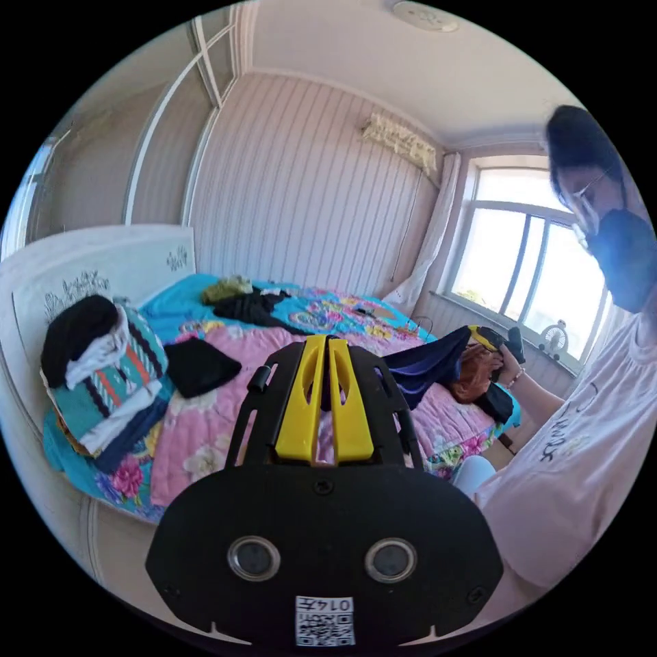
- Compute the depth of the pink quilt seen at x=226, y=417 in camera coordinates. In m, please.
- about 0.507 m
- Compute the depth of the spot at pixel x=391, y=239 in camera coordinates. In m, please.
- about 2.340 m
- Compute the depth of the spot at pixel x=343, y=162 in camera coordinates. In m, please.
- about 1.690 m
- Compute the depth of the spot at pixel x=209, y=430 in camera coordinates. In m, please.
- about 0.444 m
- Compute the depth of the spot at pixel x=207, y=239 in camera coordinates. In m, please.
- about 1.711 m
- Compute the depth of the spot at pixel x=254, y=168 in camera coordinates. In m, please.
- about 1.489 m
